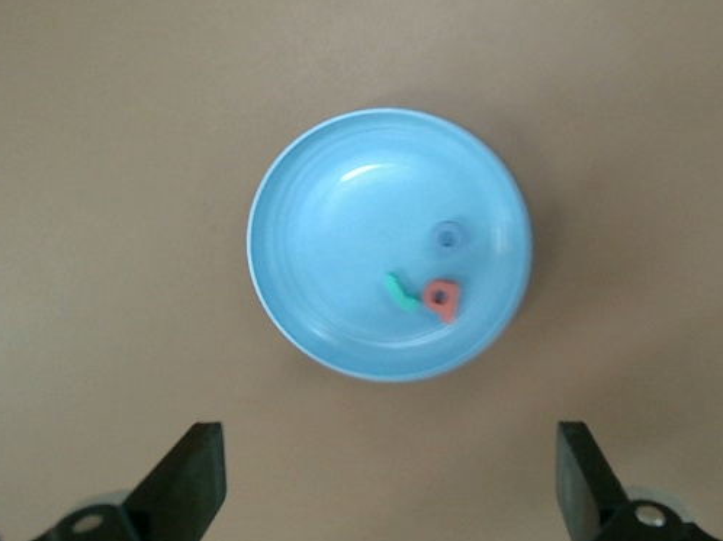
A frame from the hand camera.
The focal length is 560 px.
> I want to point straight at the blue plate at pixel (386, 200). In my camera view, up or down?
up
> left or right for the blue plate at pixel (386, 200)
left
